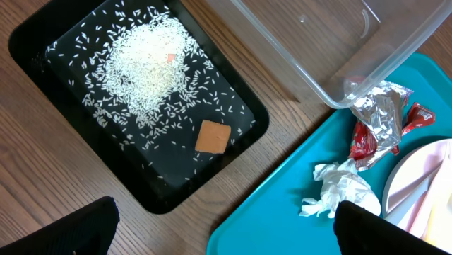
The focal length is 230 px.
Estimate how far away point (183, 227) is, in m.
0.314
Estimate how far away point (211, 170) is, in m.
0.300
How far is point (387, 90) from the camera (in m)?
0.292
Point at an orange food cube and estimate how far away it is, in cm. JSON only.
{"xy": [214, 134], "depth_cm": 28.5}
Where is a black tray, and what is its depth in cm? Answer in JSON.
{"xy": [52, 21], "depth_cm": 27.0}
